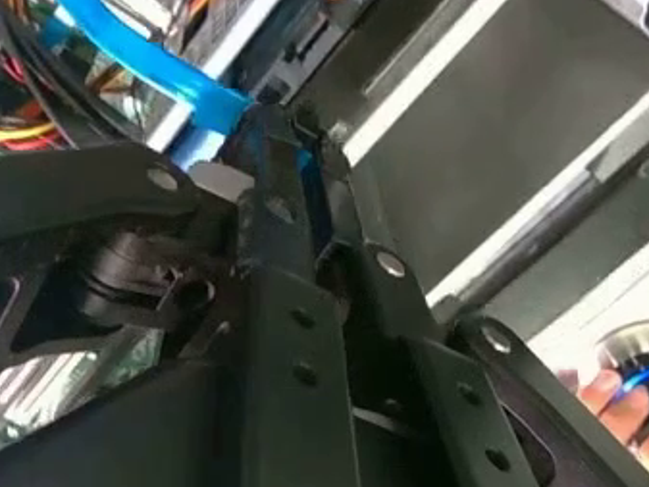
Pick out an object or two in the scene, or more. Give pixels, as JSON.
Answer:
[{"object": "blue cable", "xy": [120, 37]}]

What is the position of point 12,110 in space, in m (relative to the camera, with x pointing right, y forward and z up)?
(-0.123, 0.288, 0.052)

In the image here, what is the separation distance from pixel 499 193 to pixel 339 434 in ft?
0.54

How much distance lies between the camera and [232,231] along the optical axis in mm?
117

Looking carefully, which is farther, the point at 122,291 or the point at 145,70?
the point at 145,70

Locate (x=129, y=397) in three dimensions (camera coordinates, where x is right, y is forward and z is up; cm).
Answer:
(-2.0, 7.6, -1.6)

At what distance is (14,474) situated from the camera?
0.06 metres

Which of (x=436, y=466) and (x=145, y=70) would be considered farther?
(x=145, y=70)

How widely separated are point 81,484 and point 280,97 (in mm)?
129

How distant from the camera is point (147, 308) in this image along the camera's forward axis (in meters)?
0.11

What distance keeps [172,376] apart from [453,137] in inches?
8.34

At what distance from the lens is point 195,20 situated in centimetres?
24.2

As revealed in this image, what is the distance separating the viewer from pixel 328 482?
0.231 feet

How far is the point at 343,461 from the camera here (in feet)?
0.24

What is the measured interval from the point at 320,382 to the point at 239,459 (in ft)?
0.06

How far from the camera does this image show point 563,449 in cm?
10.9

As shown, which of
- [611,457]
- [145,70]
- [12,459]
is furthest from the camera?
[145,70]

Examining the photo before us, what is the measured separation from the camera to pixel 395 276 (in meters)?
0.13
